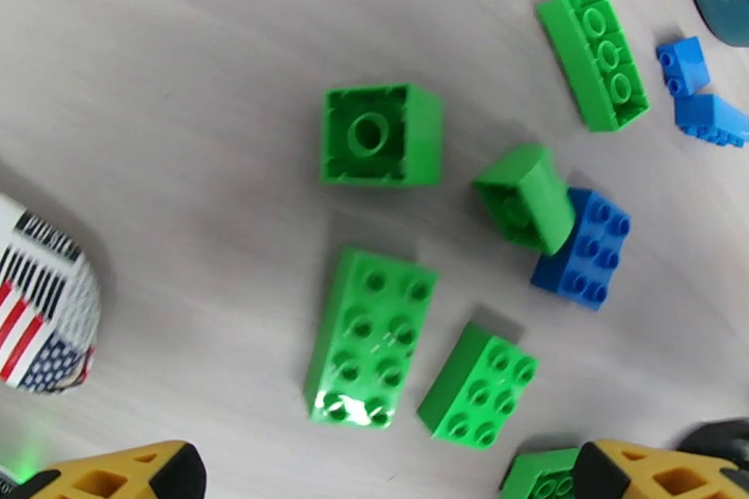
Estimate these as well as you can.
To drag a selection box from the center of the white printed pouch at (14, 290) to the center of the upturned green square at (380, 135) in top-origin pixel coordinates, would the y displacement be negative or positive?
negative
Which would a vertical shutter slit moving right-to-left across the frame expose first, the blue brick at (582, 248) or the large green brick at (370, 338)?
the blue brick
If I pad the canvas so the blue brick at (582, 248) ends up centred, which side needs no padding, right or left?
left
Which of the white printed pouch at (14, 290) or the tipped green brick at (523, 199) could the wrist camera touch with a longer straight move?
the tipped green brick
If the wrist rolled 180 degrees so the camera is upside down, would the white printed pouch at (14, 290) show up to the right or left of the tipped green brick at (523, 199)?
right
